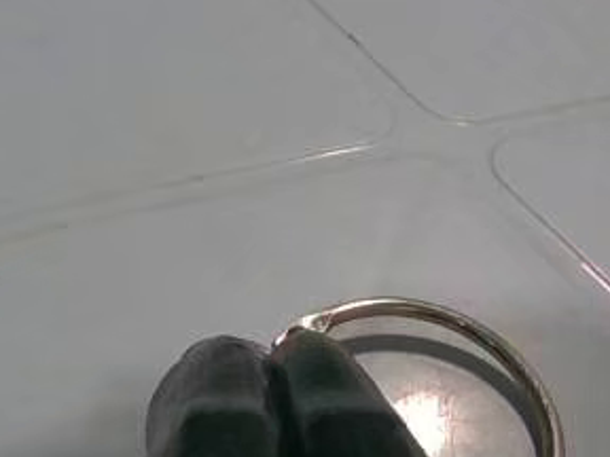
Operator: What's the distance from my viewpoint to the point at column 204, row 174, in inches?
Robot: 5.9
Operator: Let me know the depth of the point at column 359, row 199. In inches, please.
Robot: 5.8
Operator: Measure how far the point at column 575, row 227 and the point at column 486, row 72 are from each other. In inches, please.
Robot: 1.7
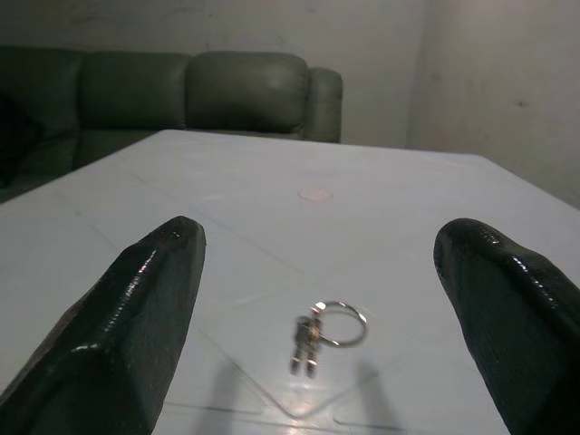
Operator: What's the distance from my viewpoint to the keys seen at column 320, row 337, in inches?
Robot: 9.8
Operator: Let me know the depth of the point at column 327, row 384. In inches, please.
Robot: 8.5
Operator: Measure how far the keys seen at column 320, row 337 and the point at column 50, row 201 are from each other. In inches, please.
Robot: 15.4
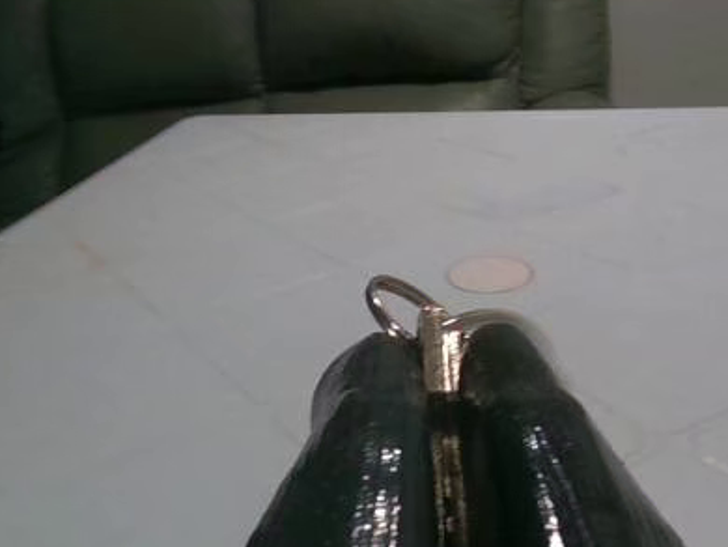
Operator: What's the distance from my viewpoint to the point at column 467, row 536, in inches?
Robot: 2.8
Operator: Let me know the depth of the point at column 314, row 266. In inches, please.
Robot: 18.3
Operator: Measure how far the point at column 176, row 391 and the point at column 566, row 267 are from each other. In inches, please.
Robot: 8.9
